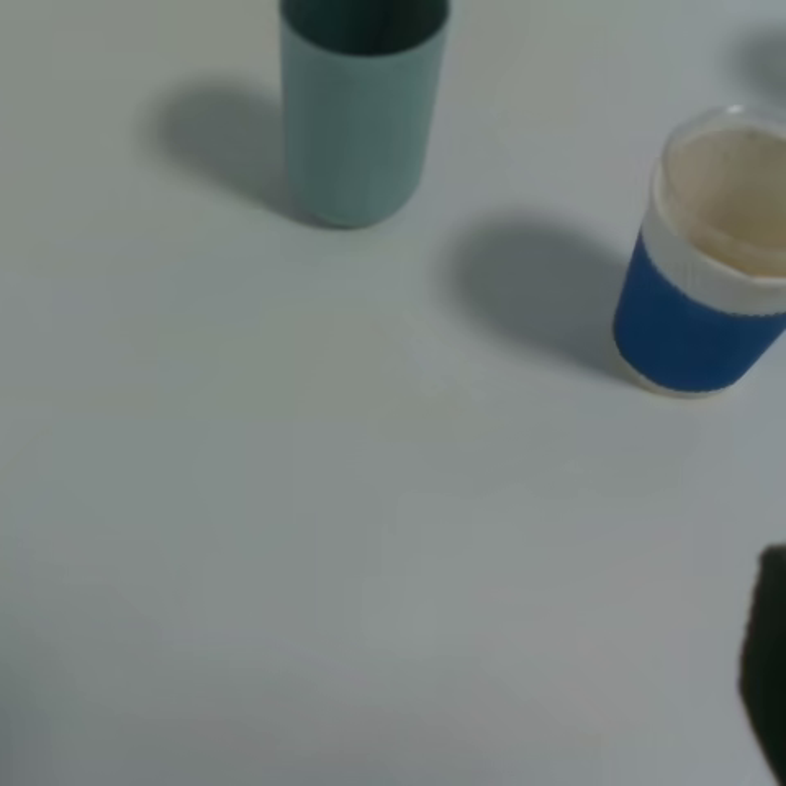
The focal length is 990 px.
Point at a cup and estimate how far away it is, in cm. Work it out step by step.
Pixel: (354, 162)
Edge pixels: (284, 113), (431, 113)
Span in the image = 431 - 284 = 147 px
Real span: about 6.0 cm
Distance from the camera = focal length * real span / span in the image = 990 * 6.0 / 147 = 40.4 cm
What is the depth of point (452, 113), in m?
0.48
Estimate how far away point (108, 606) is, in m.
0.35
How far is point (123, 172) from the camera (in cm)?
46.4
